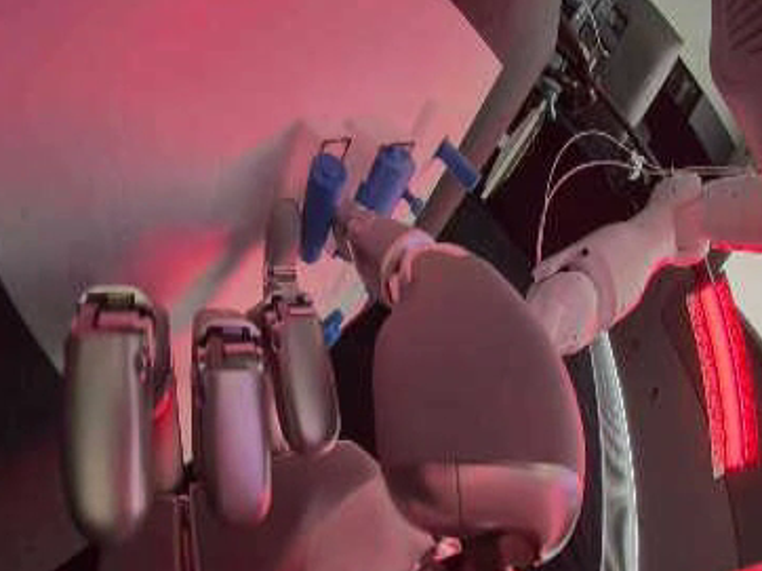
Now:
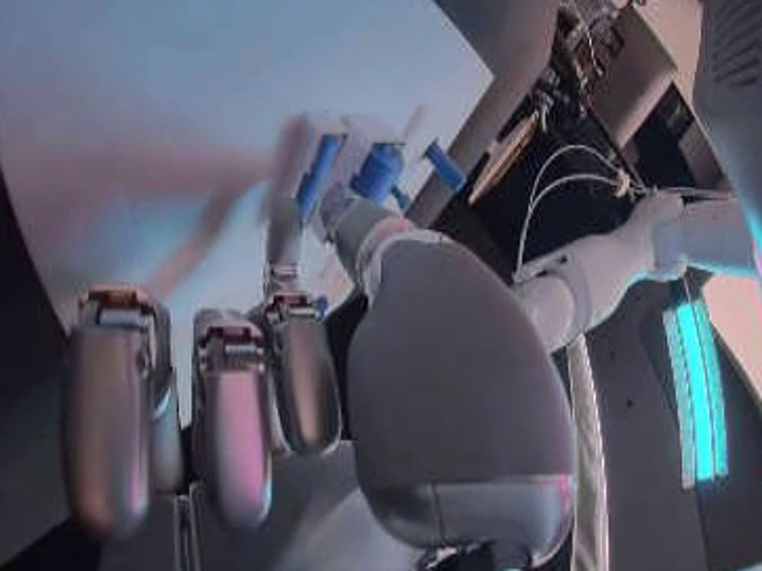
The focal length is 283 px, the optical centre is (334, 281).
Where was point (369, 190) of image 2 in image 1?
[378, 199]
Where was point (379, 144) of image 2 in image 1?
[387, 146]
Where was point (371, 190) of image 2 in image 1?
[381, 198]
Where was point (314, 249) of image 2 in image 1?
[323, 263]
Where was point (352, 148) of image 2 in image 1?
[357, 153]
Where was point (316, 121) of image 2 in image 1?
[316, 126]
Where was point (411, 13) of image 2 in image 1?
[413, 2]
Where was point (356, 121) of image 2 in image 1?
[361, 123]
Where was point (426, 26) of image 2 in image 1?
[429, 15]
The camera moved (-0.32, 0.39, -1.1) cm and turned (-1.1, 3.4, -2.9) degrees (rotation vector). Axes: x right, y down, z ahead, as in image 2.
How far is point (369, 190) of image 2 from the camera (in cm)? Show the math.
In image 1: (378, 199)
Lens distortion: too large to triangulate
Depth by eye: about 15.7 cm
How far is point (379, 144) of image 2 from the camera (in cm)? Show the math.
In image 1: (387, 146)
Lens distortion: too large to triangulate
Depth by eye: about 14.5 cm
